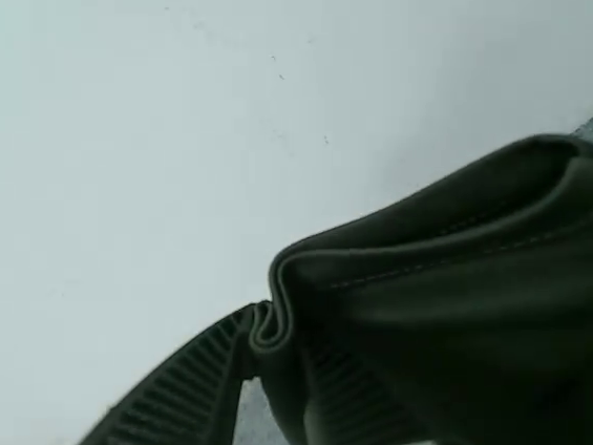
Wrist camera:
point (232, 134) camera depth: 11.9 inches
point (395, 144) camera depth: 13.2 inches
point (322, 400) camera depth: 3.6 inches
